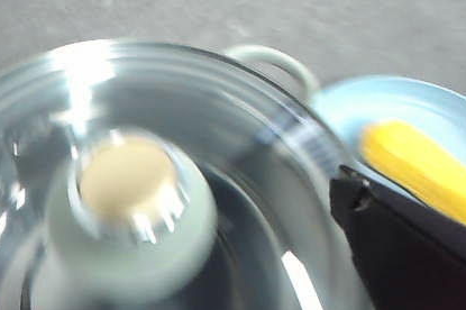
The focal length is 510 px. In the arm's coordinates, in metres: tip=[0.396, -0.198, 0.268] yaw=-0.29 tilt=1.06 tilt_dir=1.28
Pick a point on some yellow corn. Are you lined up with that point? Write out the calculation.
Yellow corn: at (395, 147)
Where the gripper would land if lowered straight down: (164, 288)
Gap right in the image ≈ 0.175 m
Gap up in the image ≈ 0.145 m
Image right, in the arm's axes = (cos(yaw), sin(yaw)) = (cos(-0.29), sin(-0.29)) = (0.958, -0.286)
Image up, in the arm's axes = (-sin(yaw), cos(yaw)) = (0.286, 0.958)
Move = gap right × image right + gap up × image up = 0.175 × (0.958, -0.286) + 0.145 × (0.286, 0.958) = (0.209, 0.089) m
Goal = tip + move = (0.396, -0.198) + (0.209, 0.089) = (0.605, -0.109) m
Length of the move = √(0.209² + 0.089²) = 0.227 m
Lined up (within 0.02 m)? 0.227 ≥ 0.02, so no
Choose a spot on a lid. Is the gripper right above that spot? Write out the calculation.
Lid: at (279, 285)
Where the gripper would land if lowered straight down: (164, 288)
Gap right in the image ≈ 0.069 m
Gap up in the image ≈ 0.039 m
Image right, in the arm's axes = (cos(yaw), sin(yaw)) = (cos(-0.29), sin(-0.29)) = (0.958, -0.286)
Image up, in the arm's axes = (-sin(yaw), cos(yaw)) = (0.286, 0.958)
Move = gap right × image right + gap up × image up = 0.069 × (0.958, -0.286) + 0.039 × (0.286, 0.958) = (0.077, 0.018) m
Goal = tip + move = (0.396, -0.198) + (0.077, 0.018) = (0.473, -0.180) m
Length of the move = √(0.077² + 0.018²) = 0.079 m
Lined up (within 0.02 m)? 0.079 ≥ 0.02, so no
